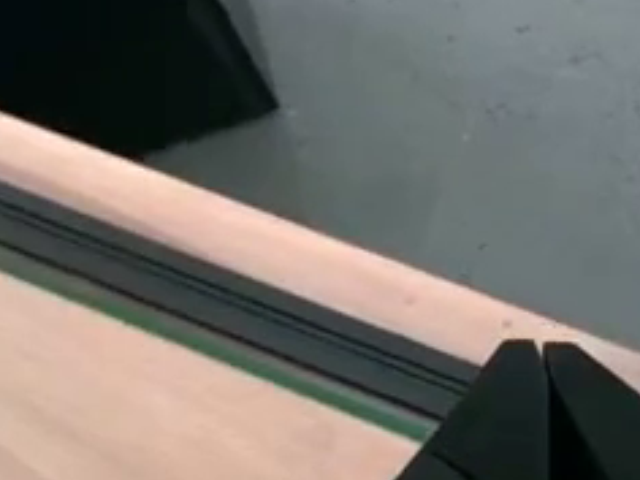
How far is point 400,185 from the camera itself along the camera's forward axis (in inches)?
47.27

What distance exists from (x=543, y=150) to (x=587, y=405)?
1.138 meters

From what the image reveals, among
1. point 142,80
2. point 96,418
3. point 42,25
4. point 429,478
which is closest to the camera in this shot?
point 429,478

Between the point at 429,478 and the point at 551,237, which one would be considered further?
the point at 551,237

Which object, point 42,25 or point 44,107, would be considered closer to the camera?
point 42,25

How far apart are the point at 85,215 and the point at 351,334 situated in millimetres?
100

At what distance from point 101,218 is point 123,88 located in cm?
83.5

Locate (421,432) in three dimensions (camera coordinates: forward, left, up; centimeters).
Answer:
(24.5, -2.9, -5.4)

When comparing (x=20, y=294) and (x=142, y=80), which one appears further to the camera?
(x=142, y=80)

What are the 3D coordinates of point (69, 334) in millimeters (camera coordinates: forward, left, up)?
(270, 71, -28)

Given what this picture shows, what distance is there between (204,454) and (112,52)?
85.8cm

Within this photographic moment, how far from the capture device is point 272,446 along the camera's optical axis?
0.249 m

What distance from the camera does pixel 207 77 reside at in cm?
113.1

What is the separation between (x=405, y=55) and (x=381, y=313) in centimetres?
102.7

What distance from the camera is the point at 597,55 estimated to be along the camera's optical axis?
3.943 feet

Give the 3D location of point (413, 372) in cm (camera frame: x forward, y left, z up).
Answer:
(26.3, -2.9, -4.0)

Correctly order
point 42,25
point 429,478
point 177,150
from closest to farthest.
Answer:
1. point 429,478
2. point 42,25
3. point 177,150

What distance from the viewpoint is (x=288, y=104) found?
127.0 centimetres

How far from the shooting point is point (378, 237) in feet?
3.879

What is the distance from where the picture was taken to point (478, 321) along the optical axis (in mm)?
280

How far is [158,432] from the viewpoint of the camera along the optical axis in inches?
10.09

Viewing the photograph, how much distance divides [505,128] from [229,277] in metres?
0.965

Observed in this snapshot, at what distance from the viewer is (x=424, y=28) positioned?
4.166 ft
